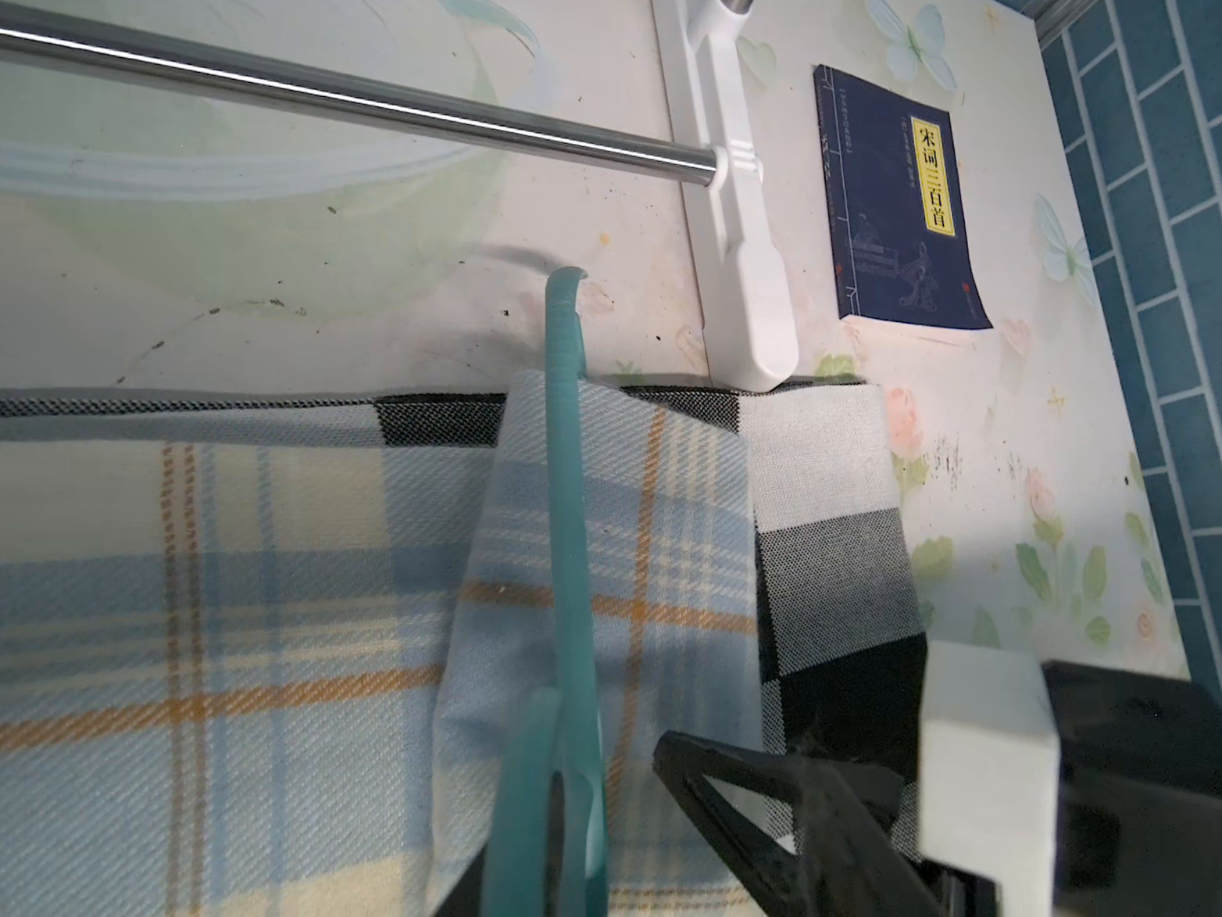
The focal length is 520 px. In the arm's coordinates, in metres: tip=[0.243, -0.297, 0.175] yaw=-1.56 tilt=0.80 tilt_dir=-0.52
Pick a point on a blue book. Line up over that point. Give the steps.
Blue book: pixel (905, 280)
Where the gripper would land: (516, 669)
Gap right in the image ~ 0.260 m
Gap up in the image ~ 0.242 m
Image right, in the arm's axes = (cos(yaw), sin(yaw)) = (cos(-1.56), sin(-1.56)) = (0.011, -1.000)
Image up, in the arm's axes = (-sin(yaw), cos(yaw)) = (1.000, 0.011)
Move = gap right * image right + gap up * image up = 0.260 * (0.011, -1.000) + 0.242 * (1.000, 0.011) = (0.245, -0.257) m
Goal = tip + move = (0.243, -0.297) + (0.245, -0.257) = (0.488, -0.554) m
Length of the move = sqrt(0.245**2 + (-0.257)**2) = 0.355 m
Lined up to begin with (within 0.02 m)? 0.355 >= 0.02, so no
